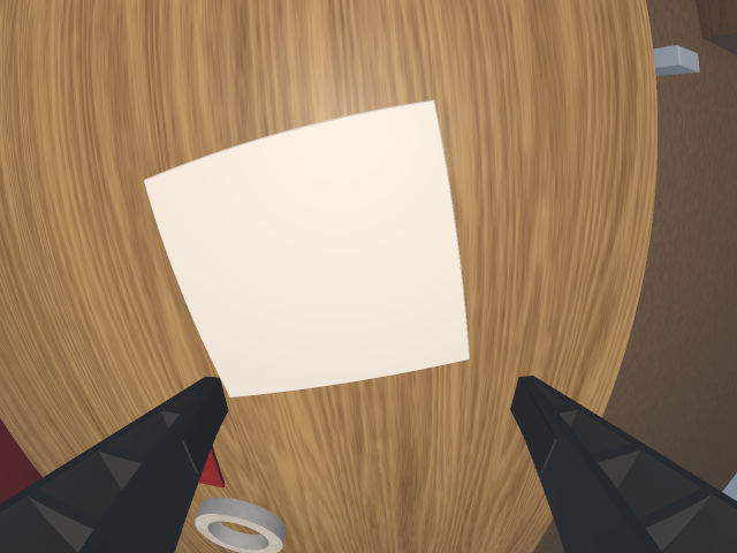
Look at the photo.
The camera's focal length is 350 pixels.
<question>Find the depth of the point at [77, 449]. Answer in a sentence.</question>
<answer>Its depth is about 0.311 meters.</answer>
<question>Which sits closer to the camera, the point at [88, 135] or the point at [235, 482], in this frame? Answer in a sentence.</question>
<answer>The point at [88, 135] is nearer.</answer>
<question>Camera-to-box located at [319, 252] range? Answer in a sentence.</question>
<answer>The depth is 0.182 meters.</answer>
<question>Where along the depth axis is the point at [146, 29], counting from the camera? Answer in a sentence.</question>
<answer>It's roughly 0.160 meters from the lens.</answer>
